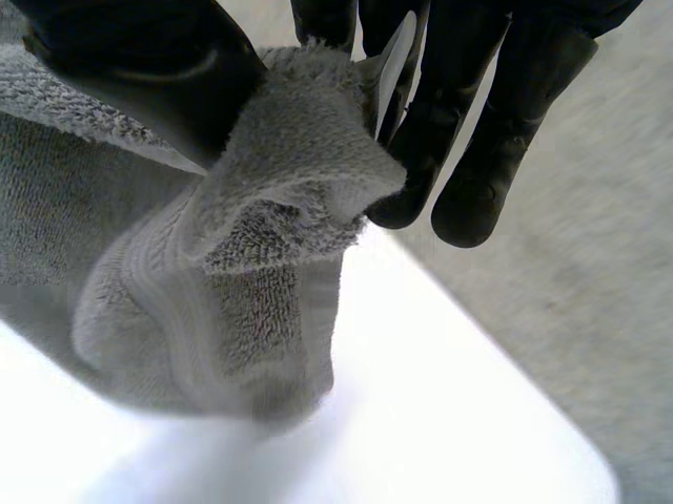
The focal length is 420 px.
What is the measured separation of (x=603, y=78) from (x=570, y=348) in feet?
1.236

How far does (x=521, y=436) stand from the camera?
530mm

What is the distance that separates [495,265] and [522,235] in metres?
0.061

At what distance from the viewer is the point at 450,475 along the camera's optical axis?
418 mm

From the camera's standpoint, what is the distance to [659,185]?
0.514m

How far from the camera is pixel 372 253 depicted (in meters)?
0.658

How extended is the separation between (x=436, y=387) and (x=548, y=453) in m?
0.185

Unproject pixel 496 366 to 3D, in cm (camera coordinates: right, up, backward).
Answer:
(24.6, -17.8, -61.9)

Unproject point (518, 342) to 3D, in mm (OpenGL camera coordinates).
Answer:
(294, -149, -653)

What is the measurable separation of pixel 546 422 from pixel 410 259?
0.312 metres

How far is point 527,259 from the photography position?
620mm

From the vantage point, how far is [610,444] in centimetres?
60.7

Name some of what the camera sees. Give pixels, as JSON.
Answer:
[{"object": "white label", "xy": [391, 65]}]

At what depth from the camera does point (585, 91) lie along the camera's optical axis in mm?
537

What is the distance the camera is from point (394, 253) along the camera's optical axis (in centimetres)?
69.4
